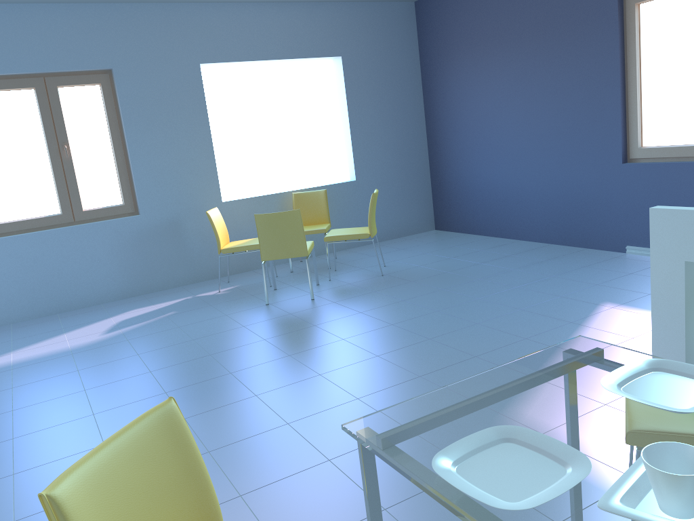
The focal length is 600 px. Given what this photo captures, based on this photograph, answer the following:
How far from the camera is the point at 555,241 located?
5.43 m

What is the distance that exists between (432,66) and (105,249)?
3806 millimetres

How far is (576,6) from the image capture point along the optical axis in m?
4.76

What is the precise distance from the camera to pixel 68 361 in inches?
150

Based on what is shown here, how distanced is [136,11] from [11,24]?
3.19 feet

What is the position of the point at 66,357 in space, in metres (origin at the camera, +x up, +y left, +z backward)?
(-0.63, 1.82, -3.91)

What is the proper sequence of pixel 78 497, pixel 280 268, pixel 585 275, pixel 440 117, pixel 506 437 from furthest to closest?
1. pixel 440 117
2. pixel 280 268
3. pixel 585 275
4. pixel 506 437
5. pixel 78 497

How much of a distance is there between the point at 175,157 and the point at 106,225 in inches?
33.8

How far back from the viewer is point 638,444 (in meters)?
1.06

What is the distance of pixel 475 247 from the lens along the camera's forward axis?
18.8 feet

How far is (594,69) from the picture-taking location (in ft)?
15.5

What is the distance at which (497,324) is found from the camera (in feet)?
11.6

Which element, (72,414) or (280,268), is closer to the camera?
(72,414)

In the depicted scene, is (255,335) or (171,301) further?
(171,301)

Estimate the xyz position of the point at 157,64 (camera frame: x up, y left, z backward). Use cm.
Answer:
(172, 166, -528)

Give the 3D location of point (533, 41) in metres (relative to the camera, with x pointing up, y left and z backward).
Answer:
(1.89, -1.61, -5.19)

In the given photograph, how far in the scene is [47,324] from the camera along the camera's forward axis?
4812 millimetres

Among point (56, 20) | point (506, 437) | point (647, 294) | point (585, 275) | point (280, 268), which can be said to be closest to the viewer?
point (506, 437)

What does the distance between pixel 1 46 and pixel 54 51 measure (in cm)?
37

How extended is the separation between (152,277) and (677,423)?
4977 millimetres

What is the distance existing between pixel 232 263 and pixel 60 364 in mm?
2254

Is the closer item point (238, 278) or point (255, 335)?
point (255, 335)

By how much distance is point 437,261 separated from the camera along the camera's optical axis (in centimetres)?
535
